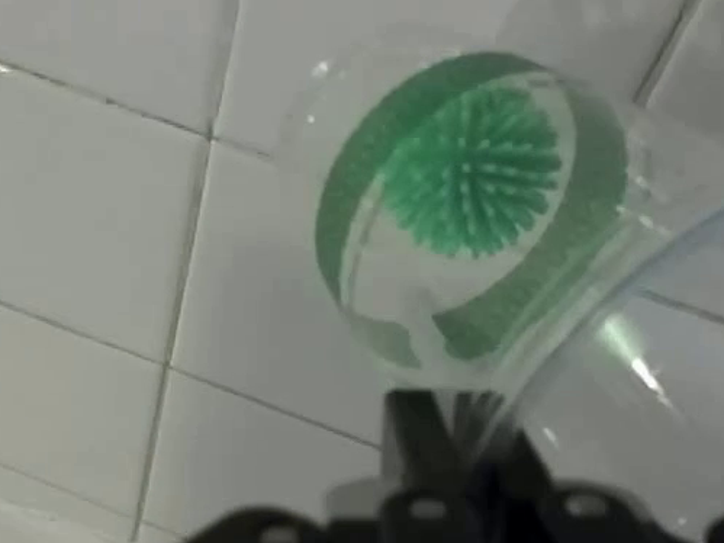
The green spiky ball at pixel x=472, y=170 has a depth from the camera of 175 millimeters.
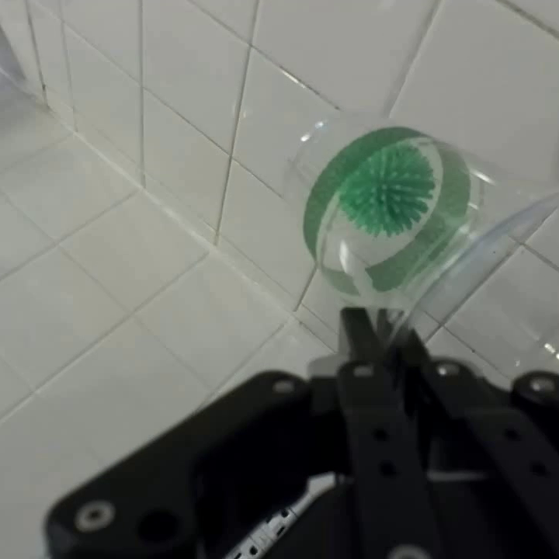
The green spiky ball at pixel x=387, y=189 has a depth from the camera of 174 millimeters.
